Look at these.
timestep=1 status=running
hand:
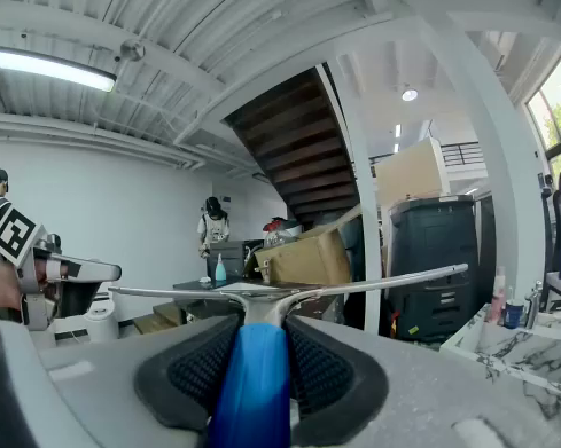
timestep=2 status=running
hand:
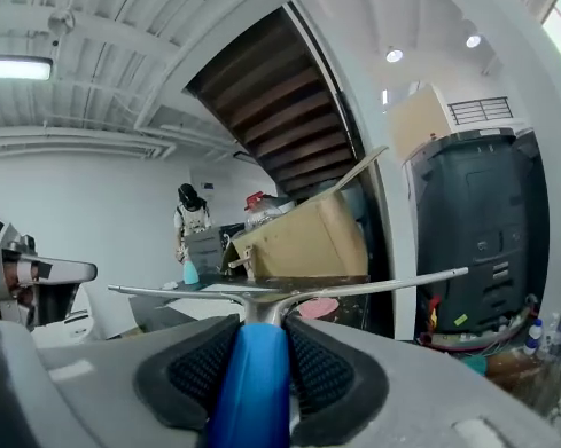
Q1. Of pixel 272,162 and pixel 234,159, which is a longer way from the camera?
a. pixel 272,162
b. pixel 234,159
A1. b.

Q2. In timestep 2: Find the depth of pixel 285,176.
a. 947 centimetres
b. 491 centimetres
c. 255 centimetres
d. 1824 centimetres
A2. c.

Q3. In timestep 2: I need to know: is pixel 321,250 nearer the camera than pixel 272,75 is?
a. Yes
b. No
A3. a.

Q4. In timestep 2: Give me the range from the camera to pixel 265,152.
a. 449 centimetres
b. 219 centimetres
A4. b.

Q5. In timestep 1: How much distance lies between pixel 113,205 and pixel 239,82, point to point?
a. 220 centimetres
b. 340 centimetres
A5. a.

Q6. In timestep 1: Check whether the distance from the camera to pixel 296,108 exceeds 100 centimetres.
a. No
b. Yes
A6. b.

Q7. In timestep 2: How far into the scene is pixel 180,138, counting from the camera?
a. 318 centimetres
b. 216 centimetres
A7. b.

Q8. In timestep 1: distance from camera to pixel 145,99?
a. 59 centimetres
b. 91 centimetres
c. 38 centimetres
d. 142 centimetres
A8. d.

